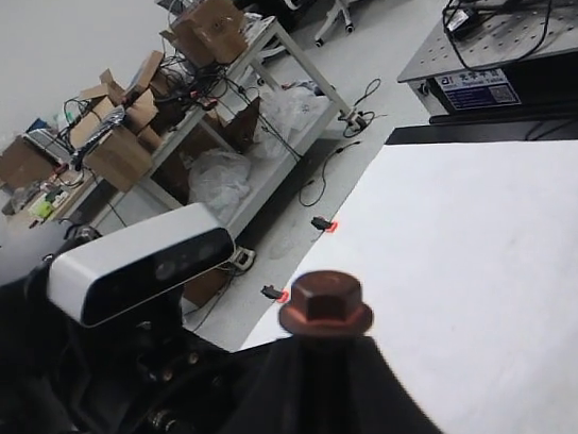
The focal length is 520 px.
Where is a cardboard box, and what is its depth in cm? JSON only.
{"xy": [119, 160], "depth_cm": 228.4}
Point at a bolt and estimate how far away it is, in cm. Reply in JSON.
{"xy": [325, 314], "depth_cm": 10.3}
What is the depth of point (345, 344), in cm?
10.4
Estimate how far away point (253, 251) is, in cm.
266.5
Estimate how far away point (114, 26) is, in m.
4.412
